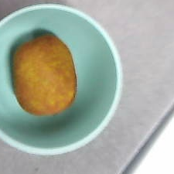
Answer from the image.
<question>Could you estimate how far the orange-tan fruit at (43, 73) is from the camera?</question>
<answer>Estimated at 0.298 metres.</answer>
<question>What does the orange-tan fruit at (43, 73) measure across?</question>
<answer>I'd estimate 0.055 metres.</answer>
